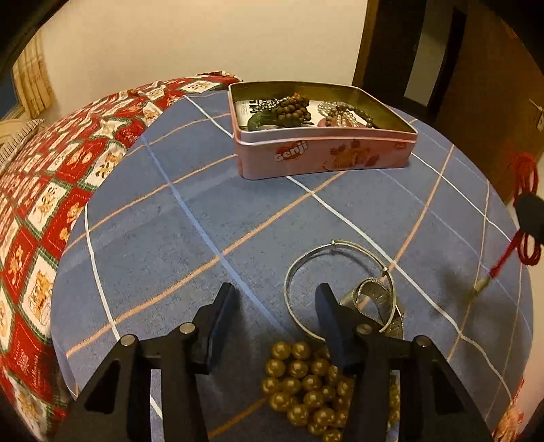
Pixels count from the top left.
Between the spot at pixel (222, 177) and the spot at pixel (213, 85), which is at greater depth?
The spot at pixel (213, 85).
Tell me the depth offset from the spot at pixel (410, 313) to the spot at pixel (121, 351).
-2.4 inches.
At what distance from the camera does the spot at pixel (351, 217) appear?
6.3 inches.
